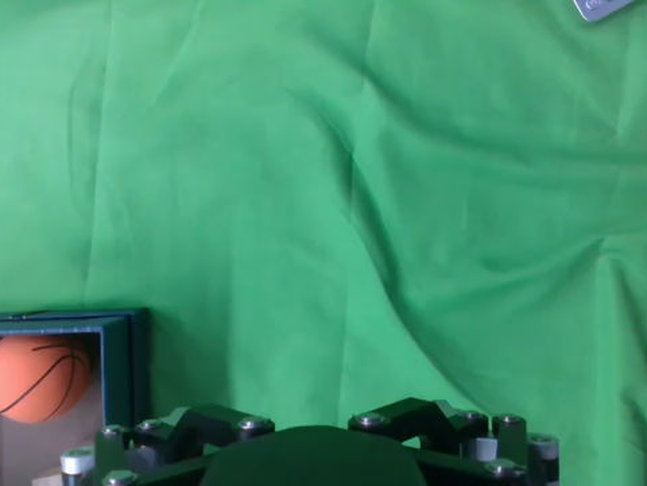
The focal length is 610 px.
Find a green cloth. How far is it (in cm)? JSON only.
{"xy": [406, 193], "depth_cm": 42.5}
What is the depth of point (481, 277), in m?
0.426
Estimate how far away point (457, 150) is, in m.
0.426
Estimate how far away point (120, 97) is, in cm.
42.3
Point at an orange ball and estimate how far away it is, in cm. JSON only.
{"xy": [38, 365], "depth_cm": 35.5}
